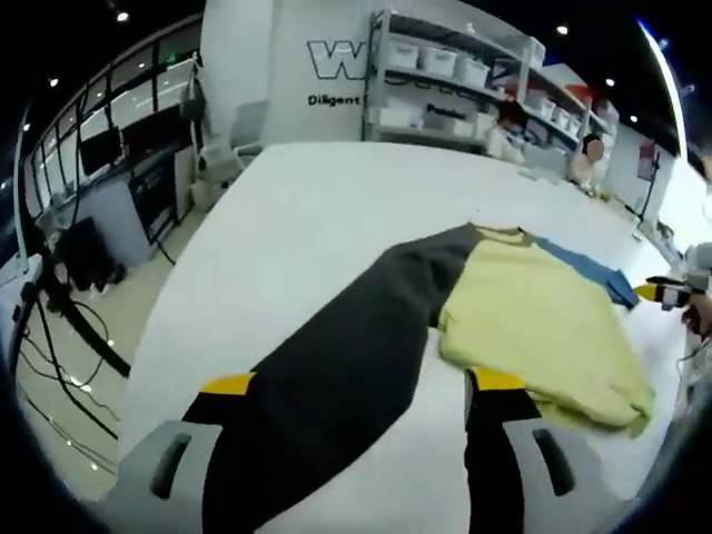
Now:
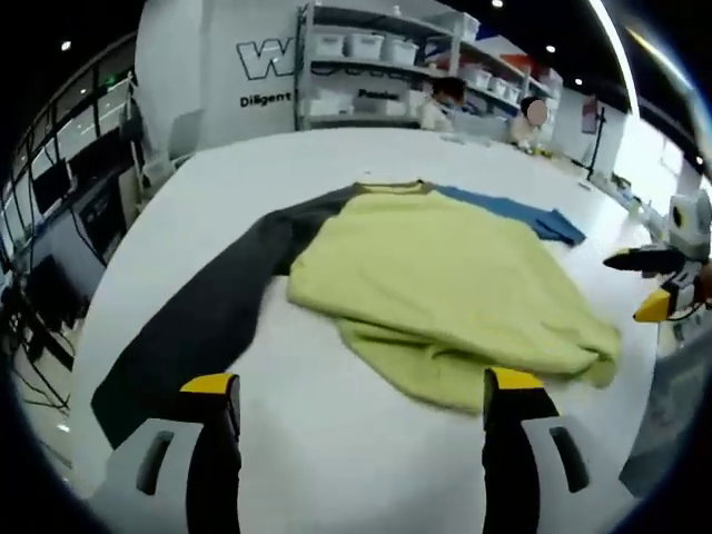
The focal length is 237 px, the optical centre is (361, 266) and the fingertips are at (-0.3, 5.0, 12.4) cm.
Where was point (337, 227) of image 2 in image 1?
[470, 276]
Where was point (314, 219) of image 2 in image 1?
[446, 263]
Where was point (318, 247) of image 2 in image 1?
[459, 297]
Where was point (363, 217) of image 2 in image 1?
[487, 267]
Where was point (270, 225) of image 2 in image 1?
[405, 262]
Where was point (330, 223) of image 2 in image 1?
[466, 271]
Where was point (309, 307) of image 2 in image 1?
[455, 361]
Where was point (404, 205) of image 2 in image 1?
[515, 257]
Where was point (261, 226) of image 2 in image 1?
[398, 262]
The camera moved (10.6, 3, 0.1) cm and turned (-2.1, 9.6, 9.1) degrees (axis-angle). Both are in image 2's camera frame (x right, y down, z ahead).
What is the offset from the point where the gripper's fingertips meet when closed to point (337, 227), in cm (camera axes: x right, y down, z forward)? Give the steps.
In image 1: (470, 276)
Lens distortion: too large to triangulate
Depth by eye ≈ 26.1 cm
Right of the camera = (x - centre x) × depth / focal length = (337 - 361) × 26.1 / 237 = -2.6 cm
Down from the camera = (y - centre y) × depth / focal length = (227 - 266) × 26.1 / 237 = -4.3 cm
From the fingertips = (right, down, depth) - fingertips = (-2.6, -4.3, 26.1) - (-0.3, 5.0, 12.4) = (-2.3, -9.3, 13.7) cm
Would the fingertips close on that exact spot? no
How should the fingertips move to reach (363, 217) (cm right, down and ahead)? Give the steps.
In image 1: (487, 267)
Lens distortion: too large to triangulate
Depth by eye ≈ 28.4 cm
Right of the camera = (x - centre x) × depth / focal length = (363 - 361) × 28.4 / 237 = 0.2 cm
Down from the camera = (y - centre y) × depth / focal length = (217 - 266) × 28.4 / 237 = -5.9 cm
From the fingertips = (right, down, depth) - fingertips = (0.2, -5.9, 28.4) - (-0.3, 5.0, 12.4) = (0.5, -10.9, 16.0) cm
Would the fingertips close on that exact spot? no
